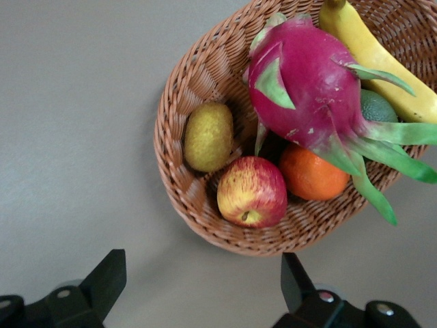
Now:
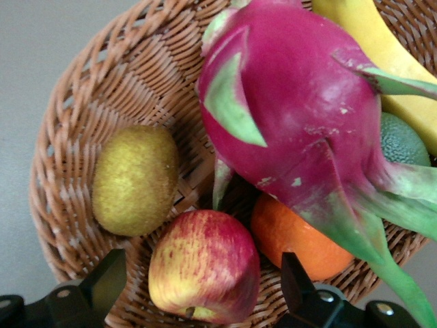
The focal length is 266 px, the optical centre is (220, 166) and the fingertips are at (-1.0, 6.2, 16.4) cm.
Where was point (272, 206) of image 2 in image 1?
[293, 153]
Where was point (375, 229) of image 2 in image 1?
[359, 162]
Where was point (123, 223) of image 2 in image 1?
[206, 161]
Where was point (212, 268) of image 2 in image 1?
[261, 185]
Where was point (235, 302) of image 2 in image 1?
[274, 205]
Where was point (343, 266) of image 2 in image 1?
[339, 189]
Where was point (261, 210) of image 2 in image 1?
[286, 157]
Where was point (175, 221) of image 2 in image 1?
[233, 163]
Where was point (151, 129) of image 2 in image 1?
[218, 104]
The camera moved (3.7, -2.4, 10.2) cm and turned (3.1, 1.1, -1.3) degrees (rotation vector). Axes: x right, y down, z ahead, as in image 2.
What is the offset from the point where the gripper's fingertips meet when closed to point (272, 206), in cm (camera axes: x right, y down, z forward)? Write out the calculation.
Match in image 1: (293, 153)
Lens distortion: small
Without the rotation = (293, 153) rotated by (-3.1, -1.1, 1.3) degrees = (288, 169)
Shift in y = 169 - 206 = -37 px
Pixels from centre = 169 - 166 = 3 px
Depth = (focal length × move down - pixels from centre × move ahead) / shift = (266 × (-2.4) - 3 × 10.2) / (-37) = (-638.4 - 30.6) / (-37) = -669 / (-37) = 18.1 cm
Right of the camera = (x - centre x) × depth / focal length = (272 - 220) × 18.1 / 266 = 3.5 cm
Down from the camera = (y - centre y) × depth / focal length = (206 - 166) × 18.1 / 266 = 2.7 cm
From the fingertips = (right, down, depth) - fingertips = (3.5, 2.7, 18.1) - (-1.0, 6.2, 16.4) = (4.5, -3.5, 1.7) cm
Between the fingers? no
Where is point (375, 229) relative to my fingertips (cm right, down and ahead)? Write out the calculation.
Match in image 1: (359, 162)
Lens distortion: small
Without the rotation = (359, 162) rotated by (-3.1, -1.1, 1.3) degrees = (353, 179)
Shift in y = 179 - 229 = -50 px
Pixels from centre = 179 - 166 = 13 px
Depth = (focal length × move down - pixels from centre × move ahead) / shift = (266 × (-2.4) - 13 × 10.2) / (-50) = (-638.4 - 132.6) / (-50) = -771 / (-50) = 15.4 cm
Right of the camera = (x - centre x) × depth / focal length = (375 - 220) × 15.4 / 266 = 9.0 cm
Down from the camera = (y - centre y) × depth / focal length = (229 - 166) × 15.4 / 266 = 3.6 cm
From the fingertips = (right, down, depth) - fingertips = (9.0, 3.6, 15.4) - (-1.0, 6.2, 16.4) = (10.0, -2.6, -1.0) cm
Between the fingers? no
